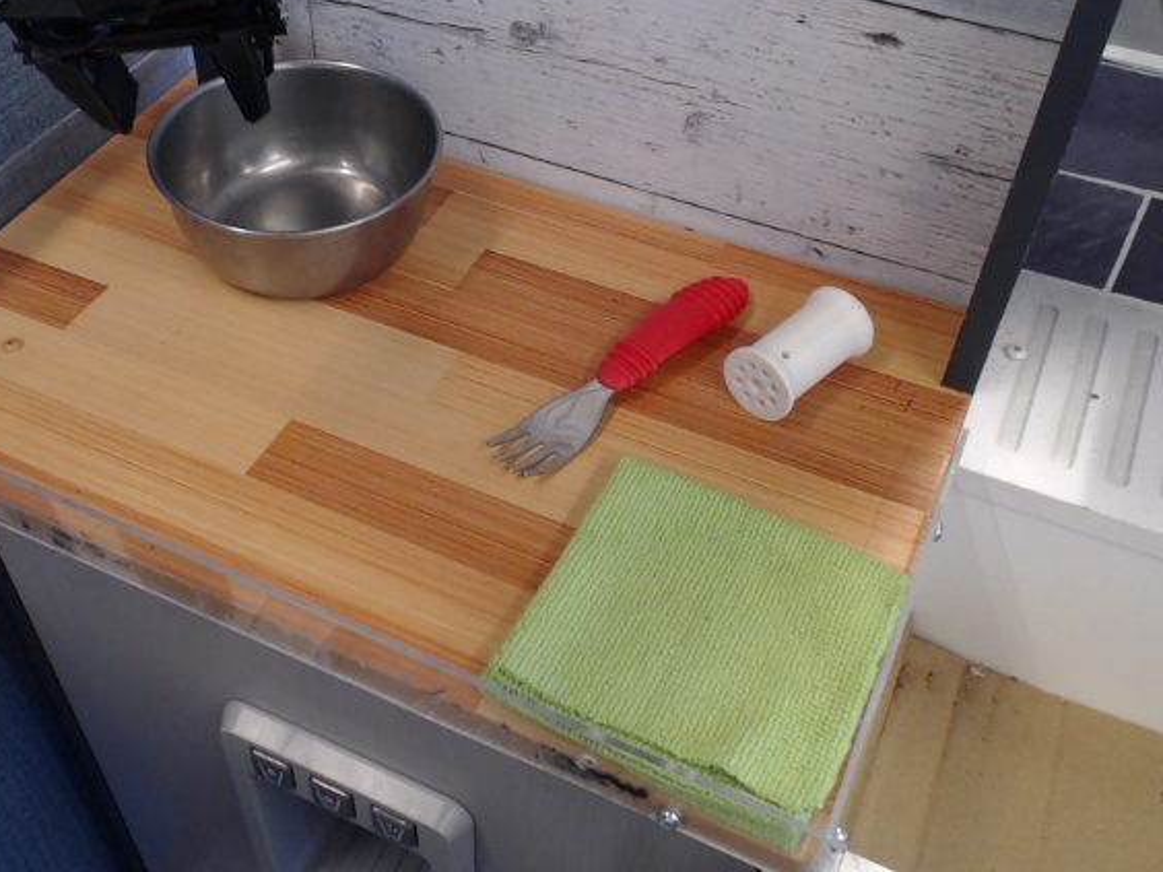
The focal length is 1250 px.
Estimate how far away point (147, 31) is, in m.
0.453
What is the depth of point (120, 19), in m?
0.433
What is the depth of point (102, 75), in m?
0.475
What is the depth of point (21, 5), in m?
0.442
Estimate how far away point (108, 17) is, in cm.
43.4
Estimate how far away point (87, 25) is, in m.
0.458
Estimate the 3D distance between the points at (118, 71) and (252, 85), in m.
0.063
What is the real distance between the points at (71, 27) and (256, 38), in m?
0.068
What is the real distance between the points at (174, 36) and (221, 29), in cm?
2.2
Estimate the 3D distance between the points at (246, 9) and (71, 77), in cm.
7.2
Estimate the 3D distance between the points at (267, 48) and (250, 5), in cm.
3.2
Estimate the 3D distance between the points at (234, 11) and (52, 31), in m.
0.068
